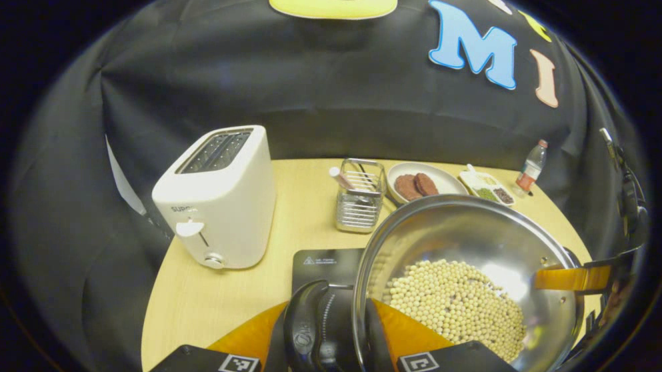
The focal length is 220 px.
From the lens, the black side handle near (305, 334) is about 8.9 cm away.
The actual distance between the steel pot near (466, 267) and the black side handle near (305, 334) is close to 23.3 cm.
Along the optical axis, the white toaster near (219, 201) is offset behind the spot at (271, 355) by 15.2 cm.
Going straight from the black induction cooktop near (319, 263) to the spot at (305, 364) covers 20.1 cm.
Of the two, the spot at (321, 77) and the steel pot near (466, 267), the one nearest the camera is the steel pot near (466, 267).
